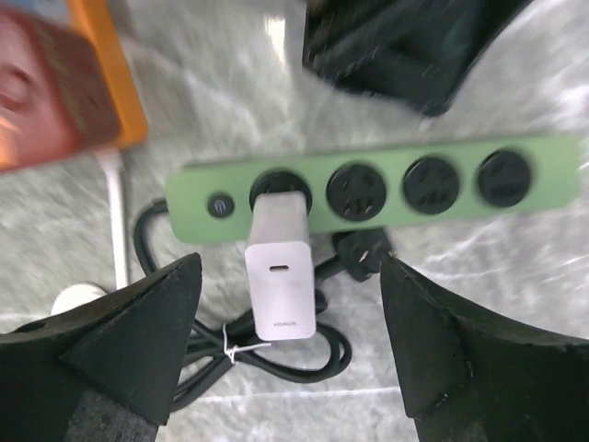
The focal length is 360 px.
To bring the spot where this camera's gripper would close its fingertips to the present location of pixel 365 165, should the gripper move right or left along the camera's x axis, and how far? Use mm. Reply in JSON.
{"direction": "right", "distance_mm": 42}

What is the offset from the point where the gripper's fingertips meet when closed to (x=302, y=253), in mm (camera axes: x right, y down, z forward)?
(6, -3, 9)

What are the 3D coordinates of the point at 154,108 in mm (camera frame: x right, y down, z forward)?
(-90, -68, 221)

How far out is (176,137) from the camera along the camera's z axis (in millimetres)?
227

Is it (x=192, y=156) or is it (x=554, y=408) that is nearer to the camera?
(x=554, y=408)

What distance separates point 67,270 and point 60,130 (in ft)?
0.493

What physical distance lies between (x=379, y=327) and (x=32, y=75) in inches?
9.96

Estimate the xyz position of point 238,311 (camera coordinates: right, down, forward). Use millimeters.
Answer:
(-46, 68, 265)

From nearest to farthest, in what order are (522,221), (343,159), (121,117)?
1. (121,117)
2. (343,159)
3. (522,221)

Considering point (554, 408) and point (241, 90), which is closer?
point (554, 408)

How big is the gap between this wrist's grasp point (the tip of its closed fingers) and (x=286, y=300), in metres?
0.026

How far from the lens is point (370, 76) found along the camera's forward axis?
0.480 ft

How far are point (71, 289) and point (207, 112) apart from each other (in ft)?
0.519

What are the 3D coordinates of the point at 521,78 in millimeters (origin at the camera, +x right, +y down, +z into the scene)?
(139, -89, 227)

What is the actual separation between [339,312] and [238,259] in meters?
0.085

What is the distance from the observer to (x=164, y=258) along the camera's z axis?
0.820 feet

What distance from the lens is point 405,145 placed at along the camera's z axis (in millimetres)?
236

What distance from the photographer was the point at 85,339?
2.83 inches

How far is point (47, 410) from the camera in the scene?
2.53 inches

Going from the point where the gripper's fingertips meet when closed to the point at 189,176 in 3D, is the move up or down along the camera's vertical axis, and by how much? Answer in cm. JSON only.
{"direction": "up", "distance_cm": 4.3}

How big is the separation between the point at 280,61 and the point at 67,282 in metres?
0.208

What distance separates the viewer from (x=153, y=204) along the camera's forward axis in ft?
0.780

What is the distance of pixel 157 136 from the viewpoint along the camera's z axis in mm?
226

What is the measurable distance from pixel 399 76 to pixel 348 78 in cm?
2.3

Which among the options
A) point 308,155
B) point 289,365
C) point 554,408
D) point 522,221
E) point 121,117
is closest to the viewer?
point 554,408

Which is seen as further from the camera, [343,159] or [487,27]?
[343,159]

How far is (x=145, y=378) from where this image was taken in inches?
3.89
